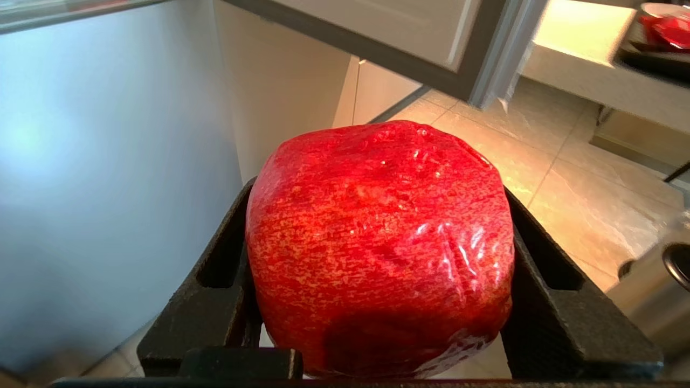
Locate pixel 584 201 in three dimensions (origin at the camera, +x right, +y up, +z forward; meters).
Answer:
(1.048, -0.029, 1.515)

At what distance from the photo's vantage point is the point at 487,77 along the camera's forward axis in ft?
1.151

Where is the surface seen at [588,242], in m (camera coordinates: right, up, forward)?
(0.965, -0.189, 1.365)

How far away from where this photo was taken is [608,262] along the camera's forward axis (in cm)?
131.2

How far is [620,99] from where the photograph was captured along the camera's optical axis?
396mm

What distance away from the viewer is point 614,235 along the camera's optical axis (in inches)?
55.22

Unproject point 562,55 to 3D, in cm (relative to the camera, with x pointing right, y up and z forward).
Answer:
(26.0, 16.8, 41.3)

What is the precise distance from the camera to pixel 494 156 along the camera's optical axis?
1.690 m

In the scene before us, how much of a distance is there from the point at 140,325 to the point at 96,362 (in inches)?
4.93

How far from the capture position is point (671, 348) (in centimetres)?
99.0

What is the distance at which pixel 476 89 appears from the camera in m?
0.359

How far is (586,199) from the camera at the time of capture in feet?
5.008

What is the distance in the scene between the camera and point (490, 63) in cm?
34.2
